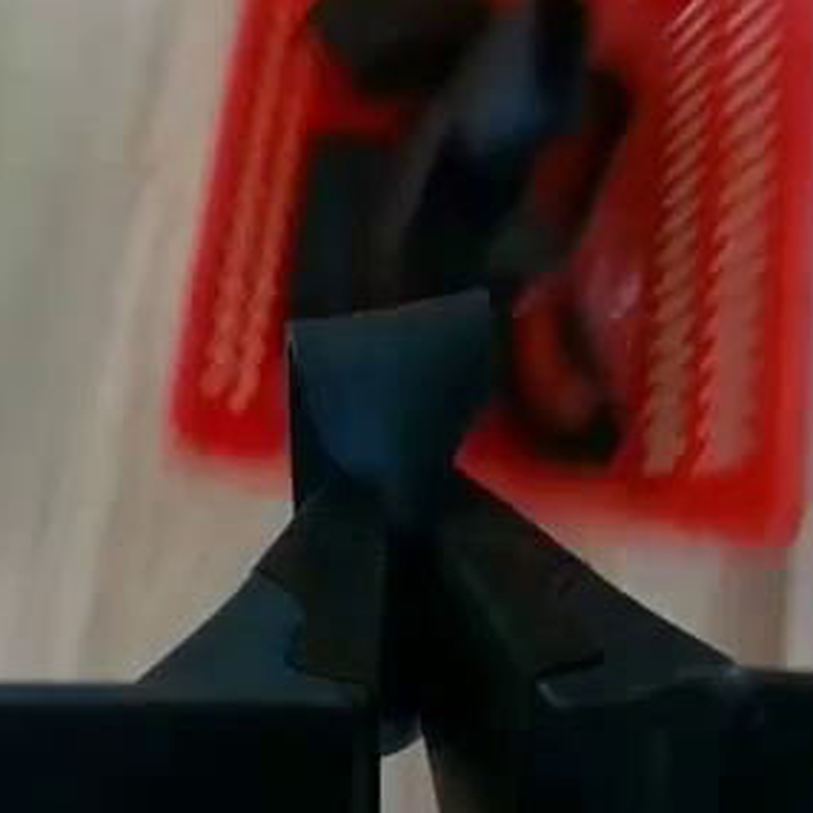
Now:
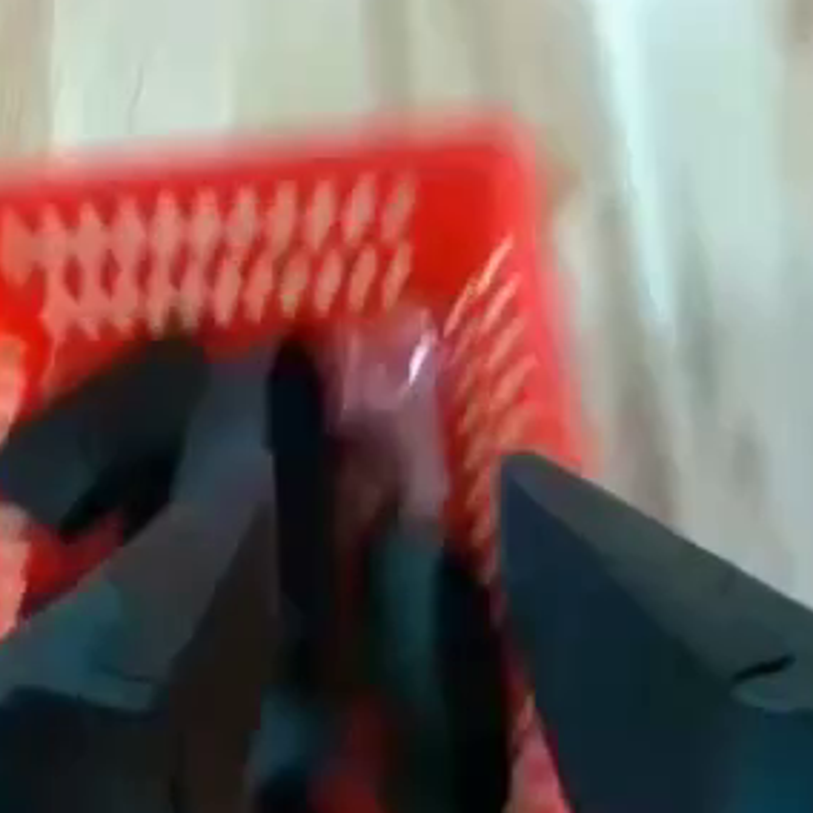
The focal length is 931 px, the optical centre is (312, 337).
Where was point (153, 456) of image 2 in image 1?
[451, 33]
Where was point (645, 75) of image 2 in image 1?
out of view
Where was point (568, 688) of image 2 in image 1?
on the gripper
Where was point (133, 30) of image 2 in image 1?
out of view
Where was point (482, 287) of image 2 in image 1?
out of view
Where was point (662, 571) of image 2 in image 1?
on the gripper
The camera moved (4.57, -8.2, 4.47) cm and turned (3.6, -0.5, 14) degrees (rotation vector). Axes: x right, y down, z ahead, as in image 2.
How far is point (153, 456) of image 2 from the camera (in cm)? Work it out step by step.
In image 1: (451, 33)
Lens distortion: small
With the camera's turn undone = (451, 33) rotated by (-3.6, 0.5, -14) degrees = (387, 71)
Shift in y = 71 - 456 = -385 px
Pixels from centre = 71 - 337 = -266 px
Depth = (focal length * move down - pixels from centre * move ahead) / shift = (931 * (-8.2) - (-266) * 4.47) / (-385) = (-7634.2 - (-1189.02)) / (-385) = -6445.18 / (-385) = 16.7 cm
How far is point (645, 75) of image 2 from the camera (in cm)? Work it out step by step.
In image 1: out of view, so can't triangulate
Estimated depth ~ 21.2 cm
